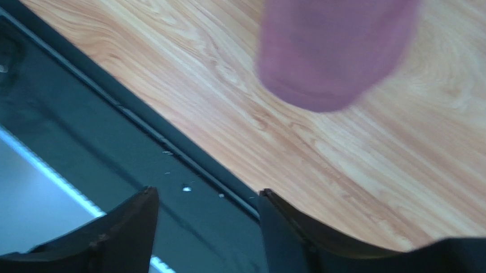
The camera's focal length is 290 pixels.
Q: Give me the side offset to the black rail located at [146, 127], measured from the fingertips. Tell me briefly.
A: From here, 66 mm to the left.
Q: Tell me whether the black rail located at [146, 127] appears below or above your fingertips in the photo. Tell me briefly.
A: In the photo, the black rail located at [146, 127] is above the fingertips.
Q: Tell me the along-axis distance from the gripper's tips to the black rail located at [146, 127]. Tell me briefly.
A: Close to 145 mm.
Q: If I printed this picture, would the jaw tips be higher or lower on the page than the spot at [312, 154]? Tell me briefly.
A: In the picture, the jaw tips appear lower than the spot at [312, 154].
